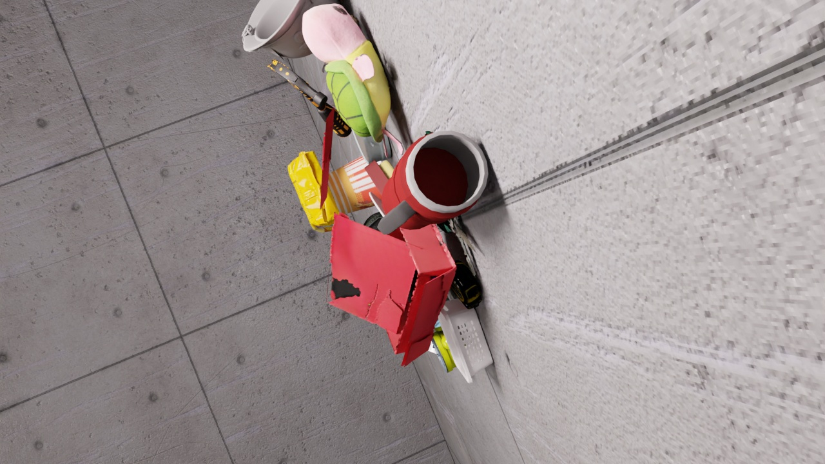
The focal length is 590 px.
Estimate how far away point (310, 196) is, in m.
1.255
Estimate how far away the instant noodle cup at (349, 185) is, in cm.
130.3
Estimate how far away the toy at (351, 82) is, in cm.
85.4
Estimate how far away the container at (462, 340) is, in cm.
94.3
